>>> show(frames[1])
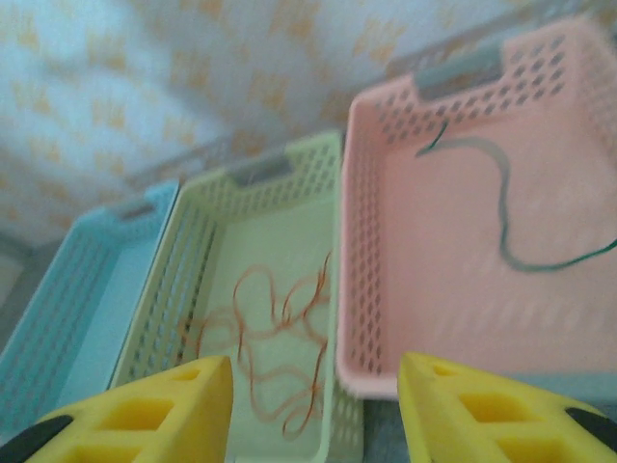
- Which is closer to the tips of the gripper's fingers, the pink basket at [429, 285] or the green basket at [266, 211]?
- The pink basket.
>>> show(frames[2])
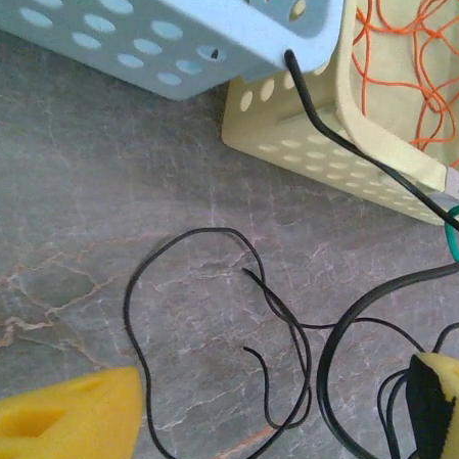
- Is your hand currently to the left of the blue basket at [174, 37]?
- No.
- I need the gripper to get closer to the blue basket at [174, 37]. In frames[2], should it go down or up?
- Up.
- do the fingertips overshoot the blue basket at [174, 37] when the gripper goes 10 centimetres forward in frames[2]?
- Yes.
